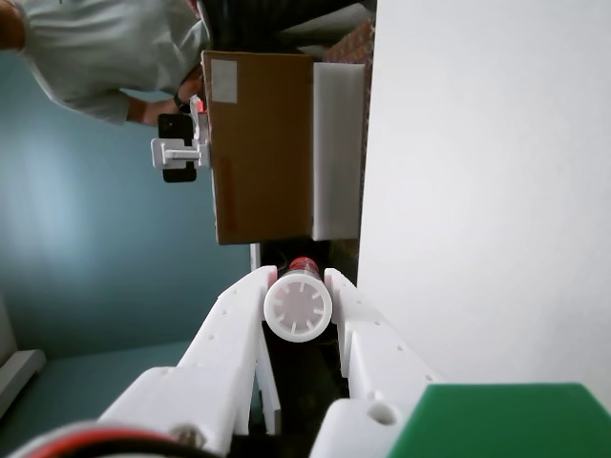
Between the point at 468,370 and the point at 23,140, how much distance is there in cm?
259.2

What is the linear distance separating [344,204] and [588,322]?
60.8cm

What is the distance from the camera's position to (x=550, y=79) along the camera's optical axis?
0.689 ft

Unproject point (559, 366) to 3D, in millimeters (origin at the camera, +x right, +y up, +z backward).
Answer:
(179, -93, -230)

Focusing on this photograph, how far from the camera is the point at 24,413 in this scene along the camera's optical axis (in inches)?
83.53

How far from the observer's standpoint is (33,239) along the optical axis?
2.183m

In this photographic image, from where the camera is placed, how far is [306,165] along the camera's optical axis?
73.8 cm

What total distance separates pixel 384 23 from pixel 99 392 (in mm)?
2787

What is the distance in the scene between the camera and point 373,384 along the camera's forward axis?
7.5 centimetres

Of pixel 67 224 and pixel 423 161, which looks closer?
pixel 423 161

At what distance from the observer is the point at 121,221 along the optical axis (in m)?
2.271

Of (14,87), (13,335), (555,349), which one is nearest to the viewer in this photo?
(555,349)

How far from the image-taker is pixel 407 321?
0.432 metres

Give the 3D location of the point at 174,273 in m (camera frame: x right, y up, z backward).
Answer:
(-0.968, -0.298, -2.485)

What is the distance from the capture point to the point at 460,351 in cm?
33.6

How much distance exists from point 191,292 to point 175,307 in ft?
0.571

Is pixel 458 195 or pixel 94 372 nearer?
pixel 458 195

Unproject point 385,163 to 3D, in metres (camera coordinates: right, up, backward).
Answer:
(0.107, 0.092, -0.434)

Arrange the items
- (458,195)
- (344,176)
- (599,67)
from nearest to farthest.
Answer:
(599,67), (458,195), (344,176)

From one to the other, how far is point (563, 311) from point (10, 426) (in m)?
2.974

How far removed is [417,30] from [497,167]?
17.3 centimetres

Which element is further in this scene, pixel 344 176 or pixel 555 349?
pixel 344 176

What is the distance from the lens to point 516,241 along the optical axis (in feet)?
0.827
